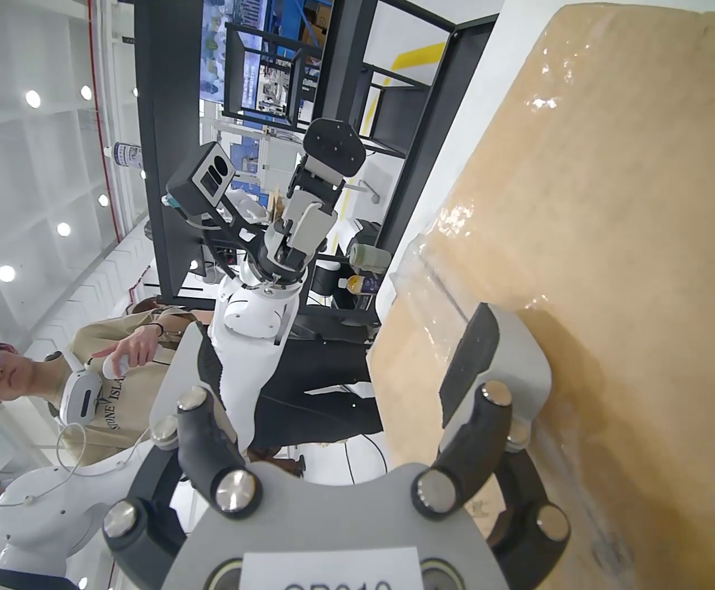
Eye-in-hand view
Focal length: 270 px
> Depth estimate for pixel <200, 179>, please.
9.3 inches
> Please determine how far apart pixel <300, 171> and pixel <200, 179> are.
3.6 inches
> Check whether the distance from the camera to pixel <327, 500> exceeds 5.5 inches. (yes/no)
no
